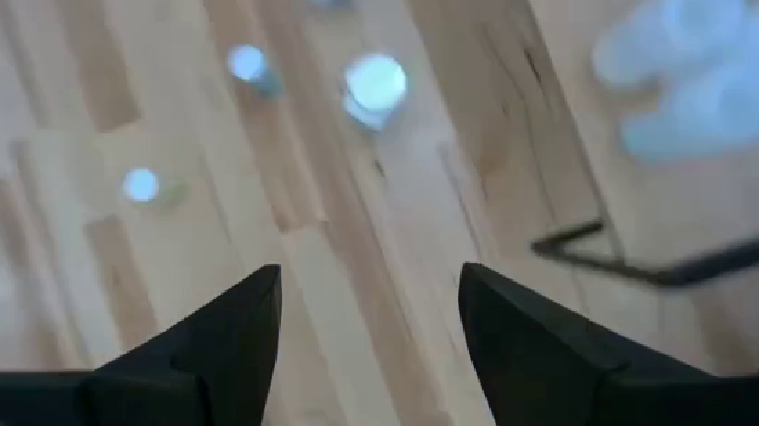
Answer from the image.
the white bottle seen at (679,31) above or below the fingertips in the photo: above
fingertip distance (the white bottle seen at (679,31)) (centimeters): 18.8
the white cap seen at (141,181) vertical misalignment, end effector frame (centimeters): 4.8 down
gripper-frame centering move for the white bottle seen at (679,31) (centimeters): 13.9 right, 6.1 up
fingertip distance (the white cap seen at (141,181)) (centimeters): 29.3
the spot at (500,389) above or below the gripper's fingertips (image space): below
